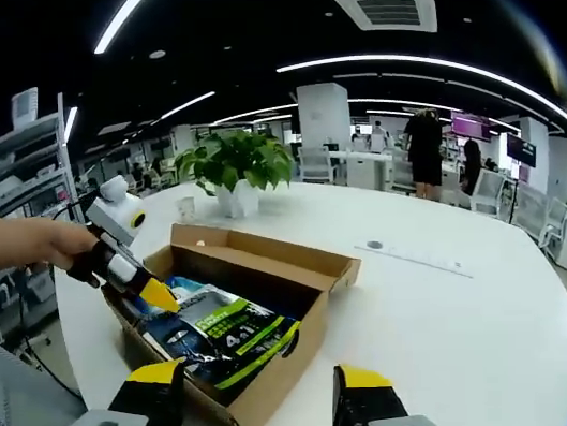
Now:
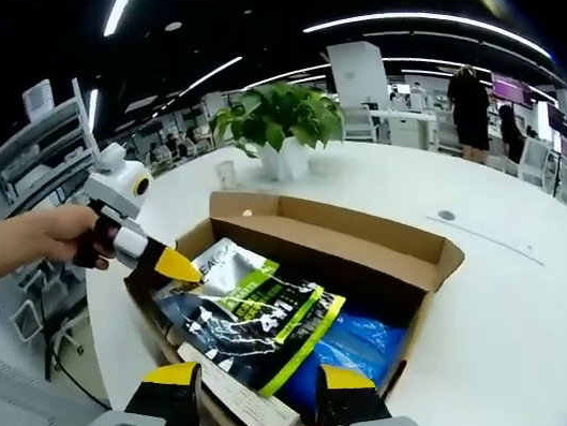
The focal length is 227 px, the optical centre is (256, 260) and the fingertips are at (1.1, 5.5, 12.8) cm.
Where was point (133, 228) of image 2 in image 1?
[126, 256]
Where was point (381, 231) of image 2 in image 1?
[307, 257]
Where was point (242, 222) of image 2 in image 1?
[196, 249]
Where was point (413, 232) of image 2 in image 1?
[333, 256]
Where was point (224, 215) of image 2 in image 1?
[182, 243]
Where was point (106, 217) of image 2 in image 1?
[104, 242]
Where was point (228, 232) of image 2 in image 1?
[184, 256]
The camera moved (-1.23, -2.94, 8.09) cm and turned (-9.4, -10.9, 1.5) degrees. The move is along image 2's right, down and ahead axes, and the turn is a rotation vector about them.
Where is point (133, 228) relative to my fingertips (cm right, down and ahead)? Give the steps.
Match in image 1: (126, 256)
Lens distortion: too large to triangulate
Estimated depth ≈ 21.0 cm
Right of the camera ≈ -12.8 cm
Down from the camera ≈ -3.4 cm
Offset = (right, down, depth) - fingertips = (-12.8, -3.4, 21.0) - (1.1, 5.5, 12.8) = (-13.9, -8.9, 8.2) cm
If I closed now, would that point be between the fingertips? no
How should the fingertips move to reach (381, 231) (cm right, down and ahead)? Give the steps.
Match in image 1: (307, 257)
Lens distortion: too large to triangulate
Estimated depth ≈ 28.6 cm
Right of the camera ≈ 17.7 cm
Down from the camera ≈ -4.1 cm
Offset = (right, down, depth) - fingertips = (17.7, -4.1, 28.6) - (1.1, 5.5, 12.8) = (16.6, -9.6, 15.8) cm
If I closed now, would that point be between the fingertips? no
